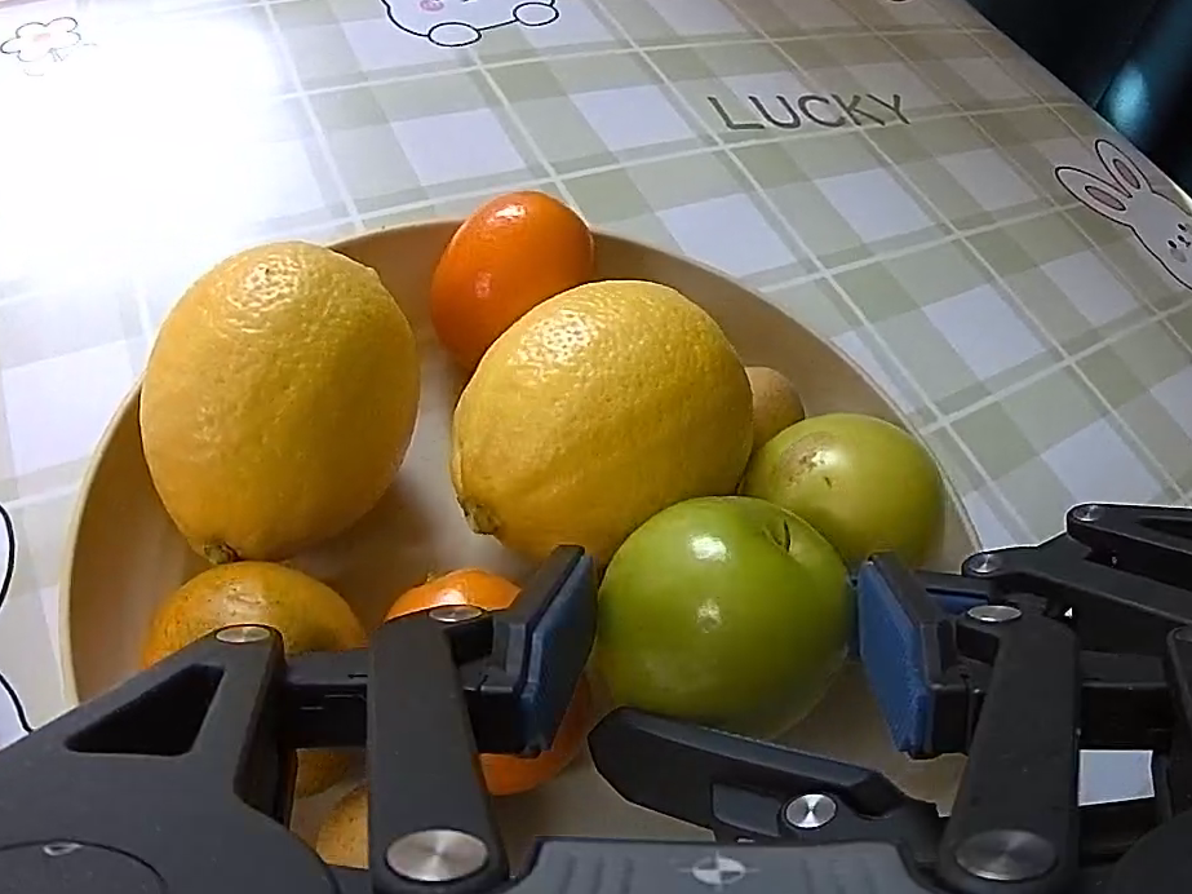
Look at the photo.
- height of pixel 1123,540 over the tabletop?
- About 66 mm
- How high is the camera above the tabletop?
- About 189 mm
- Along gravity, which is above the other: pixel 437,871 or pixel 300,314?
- Pixel 437,871
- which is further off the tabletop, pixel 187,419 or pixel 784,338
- Pixel 187,419
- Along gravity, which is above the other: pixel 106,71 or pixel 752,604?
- Pixel 752,604
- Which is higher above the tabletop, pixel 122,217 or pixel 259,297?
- Pixel 259,297
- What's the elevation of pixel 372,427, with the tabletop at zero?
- About 42 mm
